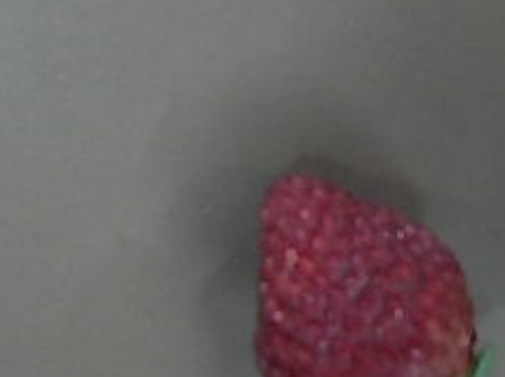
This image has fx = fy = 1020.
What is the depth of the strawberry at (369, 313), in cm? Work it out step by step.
True size ≈ 2.9 cm
Edge pixels: (259, 308), (472, 319)
Size in the image = √((472 − 259)² + (319 − 308)²) = 213 px
Distance from the camera = focal length × true size / size in the image = 1020 × 2.9 / 213 = 13.9 cm
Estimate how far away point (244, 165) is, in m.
0.148
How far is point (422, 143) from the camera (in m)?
0.145
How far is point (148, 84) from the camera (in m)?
0.141
